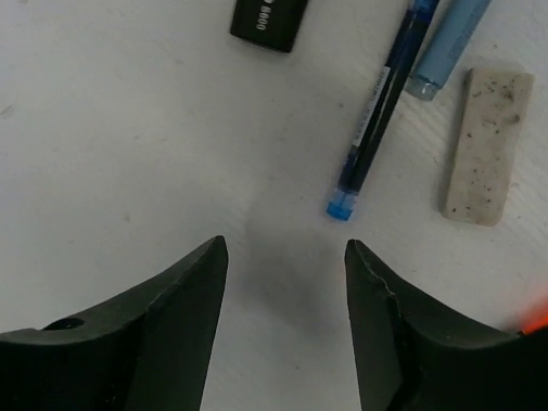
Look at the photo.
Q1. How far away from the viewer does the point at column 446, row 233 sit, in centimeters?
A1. 16.0

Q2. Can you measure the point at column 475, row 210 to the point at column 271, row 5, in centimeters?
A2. 10.1

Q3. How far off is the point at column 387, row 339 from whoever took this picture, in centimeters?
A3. 7.9

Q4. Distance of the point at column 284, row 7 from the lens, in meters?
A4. 0.145

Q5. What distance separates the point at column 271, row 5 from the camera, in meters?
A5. 0.145

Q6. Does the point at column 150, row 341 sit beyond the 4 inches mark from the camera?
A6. No.

